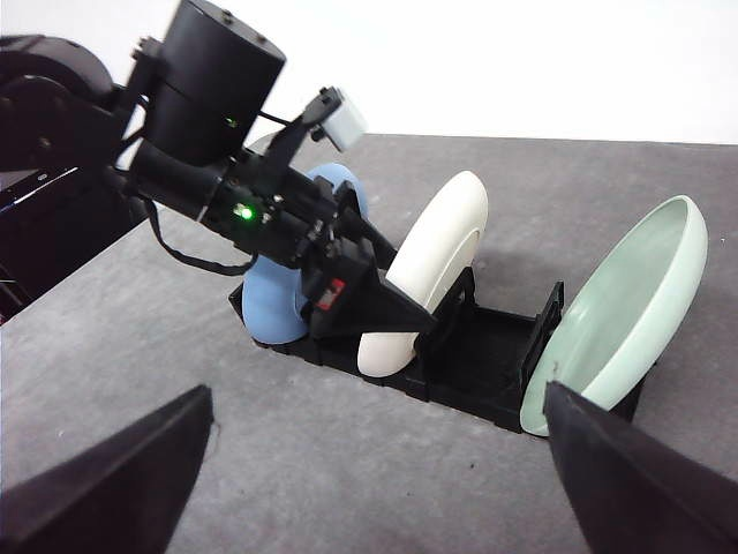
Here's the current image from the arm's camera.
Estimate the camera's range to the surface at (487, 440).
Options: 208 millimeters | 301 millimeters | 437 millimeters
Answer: 437 millimeters
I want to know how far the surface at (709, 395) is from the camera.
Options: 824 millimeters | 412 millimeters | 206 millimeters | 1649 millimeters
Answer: 412 millimeters
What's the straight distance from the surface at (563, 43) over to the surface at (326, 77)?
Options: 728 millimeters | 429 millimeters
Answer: 429 millimeters
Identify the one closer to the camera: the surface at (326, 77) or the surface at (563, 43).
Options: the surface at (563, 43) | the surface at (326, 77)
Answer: the surface at (563, 43)
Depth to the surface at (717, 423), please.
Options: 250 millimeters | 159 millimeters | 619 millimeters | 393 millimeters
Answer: 393 millimeters
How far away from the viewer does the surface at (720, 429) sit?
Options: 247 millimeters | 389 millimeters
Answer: 389 millimeters
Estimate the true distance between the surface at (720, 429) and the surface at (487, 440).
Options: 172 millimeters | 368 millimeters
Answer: 172 millimeters
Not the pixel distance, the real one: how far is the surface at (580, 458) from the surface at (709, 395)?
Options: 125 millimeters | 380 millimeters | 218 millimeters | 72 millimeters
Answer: 380 millimeters
